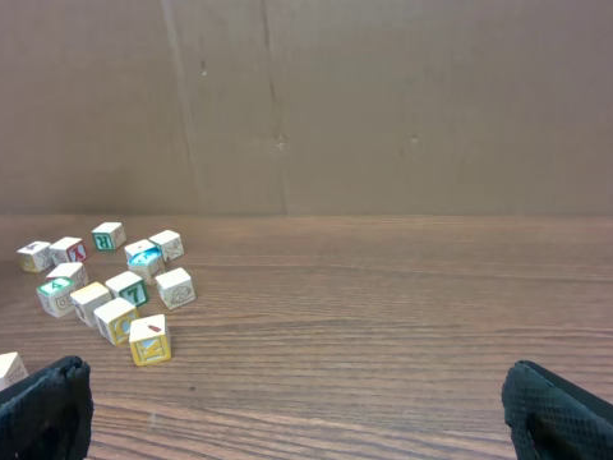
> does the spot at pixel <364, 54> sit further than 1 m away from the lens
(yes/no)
No.
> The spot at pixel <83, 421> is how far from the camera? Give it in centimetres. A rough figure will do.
9 cm.
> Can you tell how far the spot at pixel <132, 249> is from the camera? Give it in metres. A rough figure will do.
0.52 m.
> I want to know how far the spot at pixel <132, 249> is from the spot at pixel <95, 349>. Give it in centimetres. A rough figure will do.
15 cm.
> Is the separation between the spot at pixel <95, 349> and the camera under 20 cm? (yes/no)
No.
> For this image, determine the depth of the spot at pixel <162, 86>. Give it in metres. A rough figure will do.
0.61 m.
